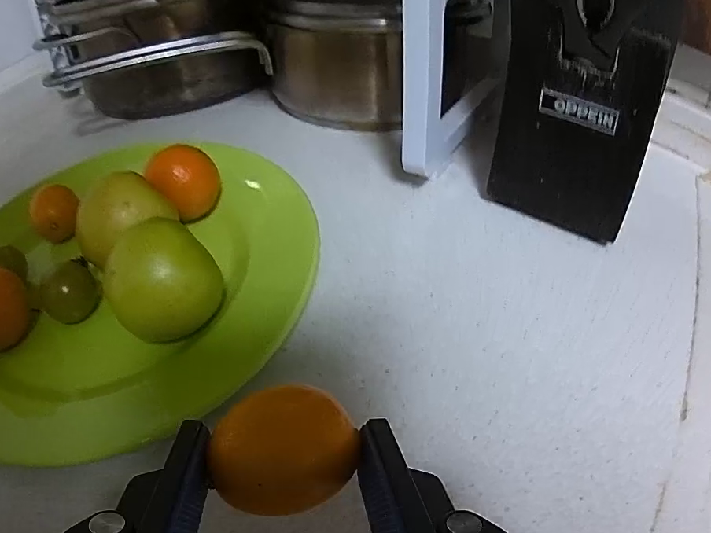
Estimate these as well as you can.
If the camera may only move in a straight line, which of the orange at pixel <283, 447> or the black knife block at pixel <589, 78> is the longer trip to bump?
the black knife block
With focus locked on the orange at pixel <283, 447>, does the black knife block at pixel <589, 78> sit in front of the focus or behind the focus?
behind the focus
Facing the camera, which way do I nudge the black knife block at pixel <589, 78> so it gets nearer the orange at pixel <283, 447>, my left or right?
right
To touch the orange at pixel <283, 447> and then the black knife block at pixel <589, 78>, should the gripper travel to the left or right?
right
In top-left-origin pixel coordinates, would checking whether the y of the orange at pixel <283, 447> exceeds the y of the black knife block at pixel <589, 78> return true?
yes
